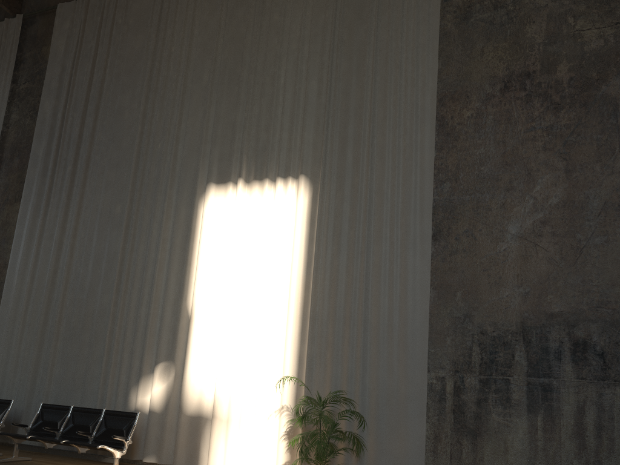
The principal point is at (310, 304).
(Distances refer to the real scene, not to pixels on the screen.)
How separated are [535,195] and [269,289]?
12.3 ft

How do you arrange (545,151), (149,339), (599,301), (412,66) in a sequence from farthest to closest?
1. (149,339)
2. (412,66)
3. (545,151)
4. (599,301)

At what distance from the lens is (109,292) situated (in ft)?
29.0

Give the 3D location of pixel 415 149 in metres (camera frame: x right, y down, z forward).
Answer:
(1.45, -2.13, 7.33)

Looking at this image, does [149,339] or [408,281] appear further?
[149,339]

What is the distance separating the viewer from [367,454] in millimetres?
6788

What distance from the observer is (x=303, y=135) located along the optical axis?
8003 millimetres

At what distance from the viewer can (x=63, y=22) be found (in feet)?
34.9

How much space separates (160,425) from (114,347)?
1526mm

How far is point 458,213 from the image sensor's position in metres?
7.10

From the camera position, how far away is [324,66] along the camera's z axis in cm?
814

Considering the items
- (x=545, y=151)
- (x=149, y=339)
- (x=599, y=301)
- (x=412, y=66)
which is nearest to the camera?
(x=599, y=301)

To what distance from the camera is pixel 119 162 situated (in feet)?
30.6

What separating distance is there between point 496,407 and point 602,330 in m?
1.51

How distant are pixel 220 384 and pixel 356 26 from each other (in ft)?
18.8

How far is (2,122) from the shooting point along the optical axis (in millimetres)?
10764

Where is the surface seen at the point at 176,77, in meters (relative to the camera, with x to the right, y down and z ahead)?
(-2.31, -3.92, 9.21)

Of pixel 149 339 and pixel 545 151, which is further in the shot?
pixel 149 339

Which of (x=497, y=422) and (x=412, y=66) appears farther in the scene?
(x=412, y=66)

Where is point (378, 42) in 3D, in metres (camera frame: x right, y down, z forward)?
(1.02, -3.88, 7.90)

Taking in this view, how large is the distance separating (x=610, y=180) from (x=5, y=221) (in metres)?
10.4

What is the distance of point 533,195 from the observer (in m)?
6.79

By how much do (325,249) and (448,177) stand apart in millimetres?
1941
